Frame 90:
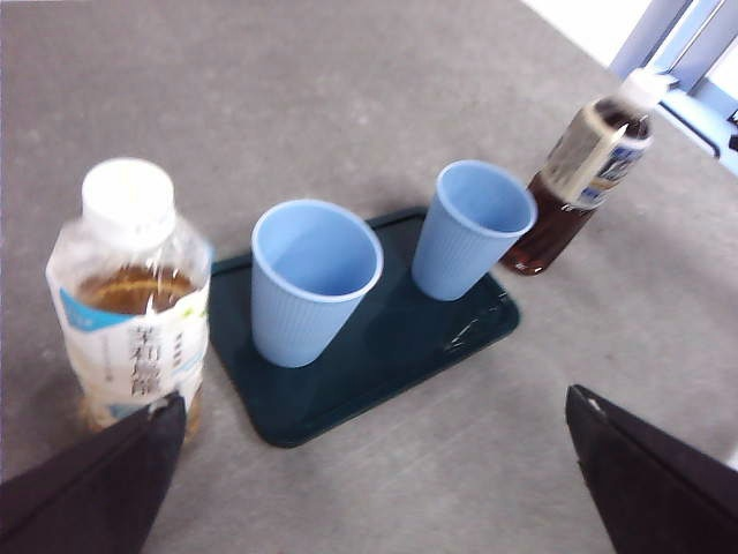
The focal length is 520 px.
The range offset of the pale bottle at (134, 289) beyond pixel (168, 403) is 0.091 m.
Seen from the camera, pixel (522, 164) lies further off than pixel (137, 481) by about 0.576 m.
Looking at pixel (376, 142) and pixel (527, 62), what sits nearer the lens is pixel (376, 142).
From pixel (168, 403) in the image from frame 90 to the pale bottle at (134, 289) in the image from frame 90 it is 0.106 m.
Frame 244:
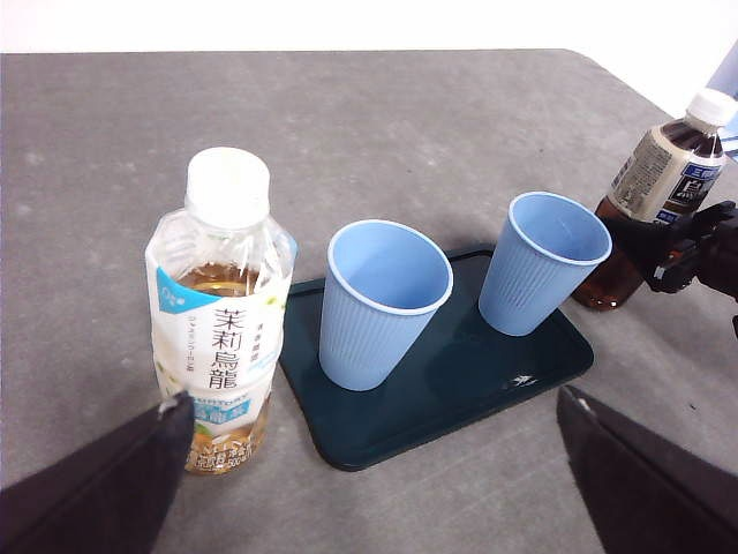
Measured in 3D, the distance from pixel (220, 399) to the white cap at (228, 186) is 0.118 m.
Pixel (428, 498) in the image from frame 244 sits 0.354 m from the camera.
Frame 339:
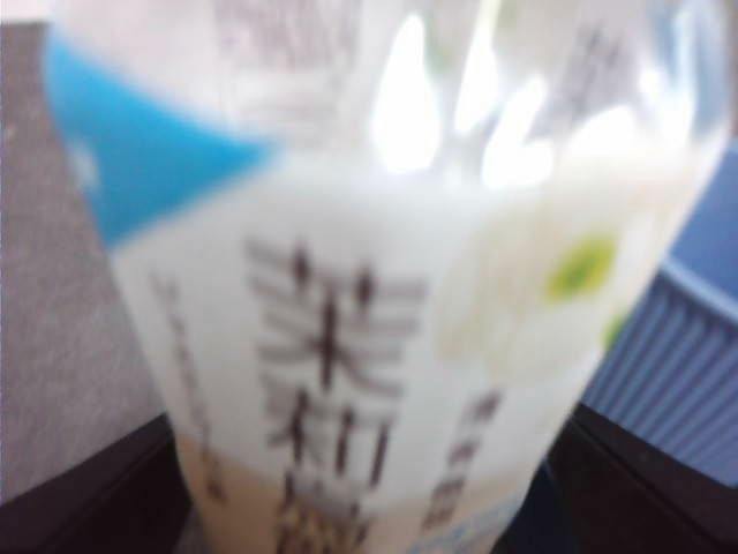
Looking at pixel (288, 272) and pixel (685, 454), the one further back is pixel (685, 454).
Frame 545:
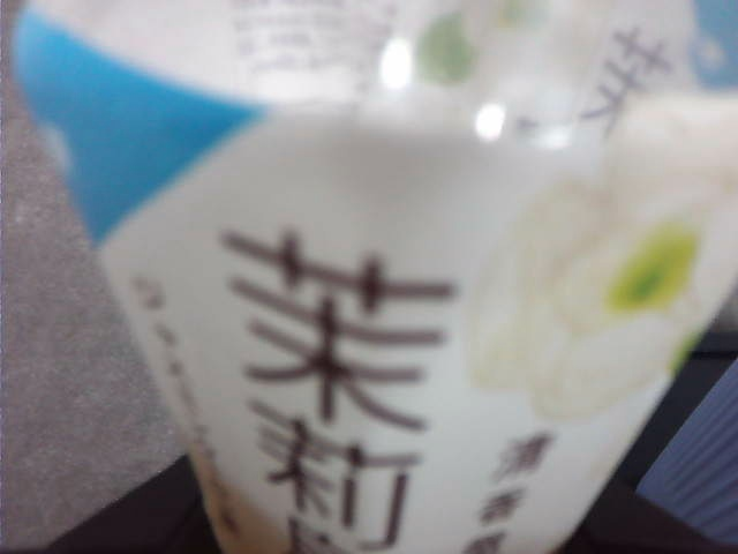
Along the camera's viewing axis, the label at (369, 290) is 0.058 m out.
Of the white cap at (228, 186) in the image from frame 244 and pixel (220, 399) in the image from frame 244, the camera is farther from pixel (220, 399) in the image from frame 244.
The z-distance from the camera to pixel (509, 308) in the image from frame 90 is 0.500 m.
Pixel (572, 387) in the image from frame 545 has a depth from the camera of 0.100 m.
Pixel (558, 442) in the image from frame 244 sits 0.410 m from the camera.
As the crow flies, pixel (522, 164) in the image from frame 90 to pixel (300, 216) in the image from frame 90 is 0.412 m.
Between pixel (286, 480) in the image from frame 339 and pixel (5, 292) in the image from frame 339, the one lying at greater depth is pixel (5, 292) in the image from frame 339.
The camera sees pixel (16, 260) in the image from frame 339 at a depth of 0.272 m.
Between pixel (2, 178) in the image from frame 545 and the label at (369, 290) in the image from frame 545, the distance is 0.316 m.
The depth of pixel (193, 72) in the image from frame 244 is 0.659 m.
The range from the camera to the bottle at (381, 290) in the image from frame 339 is 0.103 m.
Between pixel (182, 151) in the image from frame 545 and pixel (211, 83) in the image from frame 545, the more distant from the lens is pixel (211, 83) in the image from frame 545.
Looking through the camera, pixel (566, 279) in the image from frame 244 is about 0.405 m away.
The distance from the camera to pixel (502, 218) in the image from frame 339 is 0.112 m.
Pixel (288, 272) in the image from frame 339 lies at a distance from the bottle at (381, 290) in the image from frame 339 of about 0.019 m.
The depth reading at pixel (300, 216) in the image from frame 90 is 0.361 m.
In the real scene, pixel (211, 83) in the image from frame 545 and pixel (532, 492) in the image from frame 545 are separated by 0.128 m, point to point.
